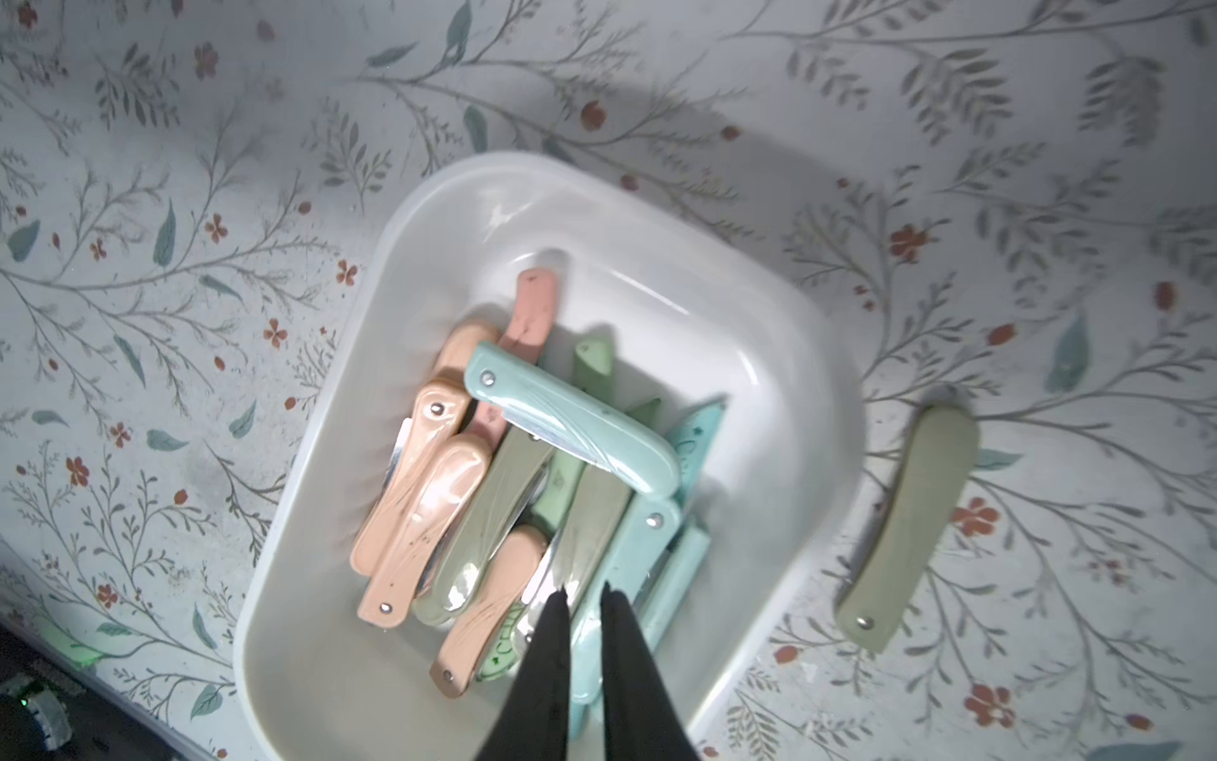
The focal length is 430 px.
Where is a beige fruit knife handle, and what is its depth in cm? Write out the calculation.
Position in the image: (944, 439)
Endpoints: (859, 644), (959, 408)
Span in the image = sqrt((959 - 859)^2 + (644 - 408)^2) = 256 px
Real span: about 10.0 cm
Distance = focal length * real span / span in the image = 430 * 10.0 / 256 = 16.8 cm
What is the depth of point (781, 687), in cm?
19.3
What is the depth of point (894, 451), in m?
0.174
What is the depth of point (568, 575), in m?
0.190
